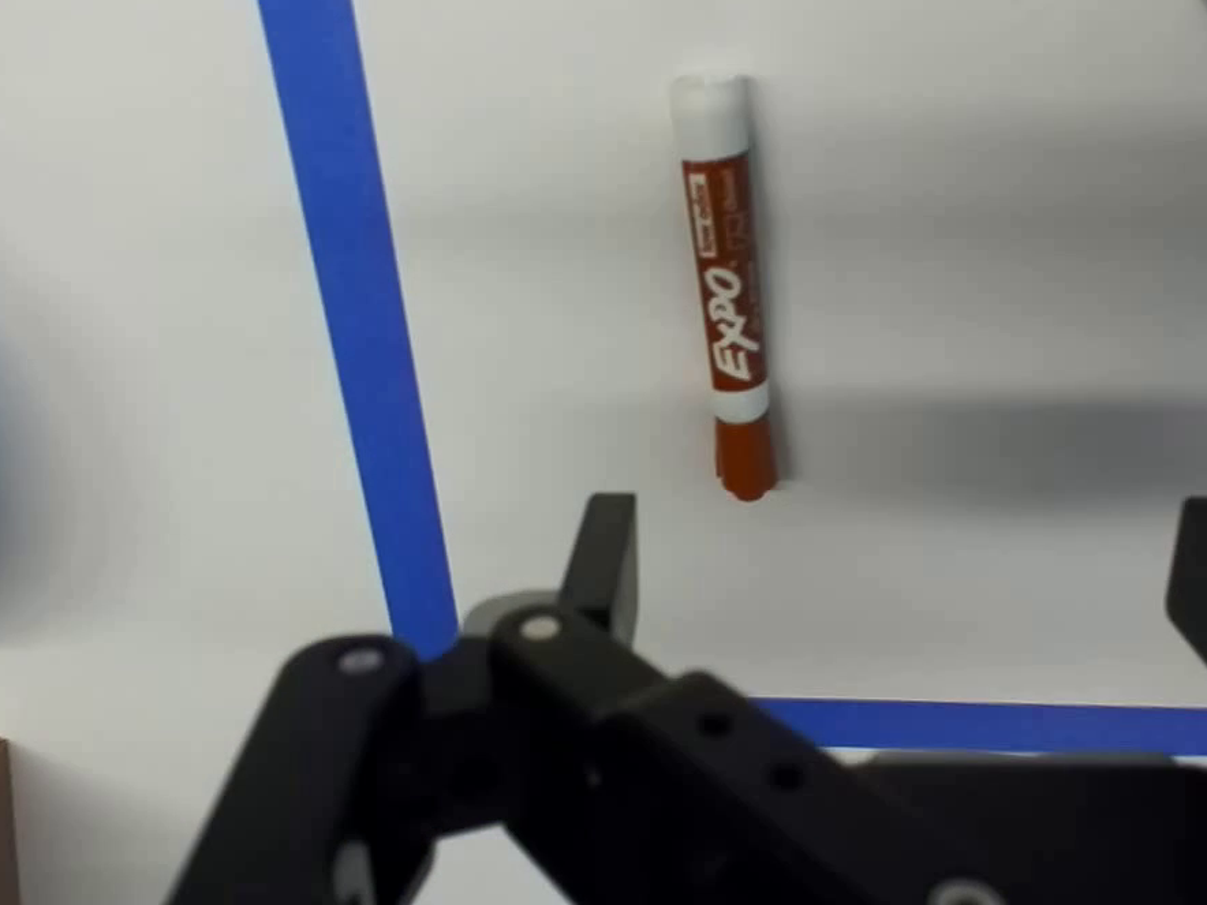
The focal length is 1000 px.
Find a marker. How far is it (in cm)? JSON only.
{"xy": [707, 101], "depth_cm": 25.0}
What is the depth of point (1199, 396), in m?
0.29
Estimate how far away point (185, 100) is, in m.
0.26
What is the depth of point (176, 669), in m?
0.37
